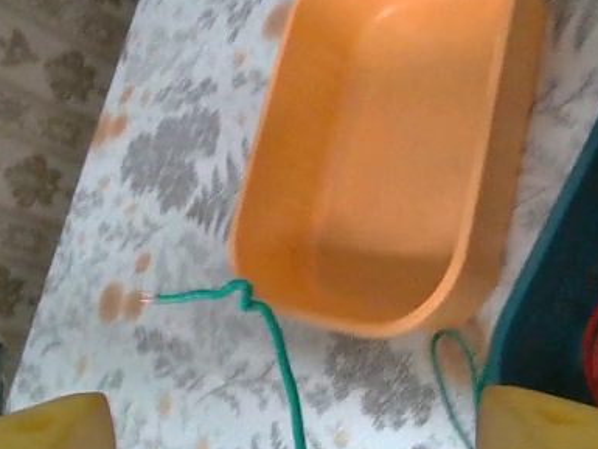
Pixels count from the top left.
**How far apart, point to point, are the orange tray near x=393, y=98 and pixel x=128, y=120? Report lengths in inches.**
My estimate is 13.8 inches.

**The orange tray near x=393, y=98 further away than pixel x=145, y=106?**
no

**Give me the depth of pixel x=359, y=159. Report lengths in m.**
Its depth is about 0.412 metres.

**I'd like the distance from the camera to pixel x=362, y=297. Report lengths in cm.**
About 38.0 centimetres.

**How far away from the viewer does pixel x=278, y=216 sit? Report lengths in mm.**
Approximately 402 millimetres.

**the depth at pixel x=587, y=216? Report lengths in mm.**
The camera is 259 millimetres from pixel x=587, y=216.

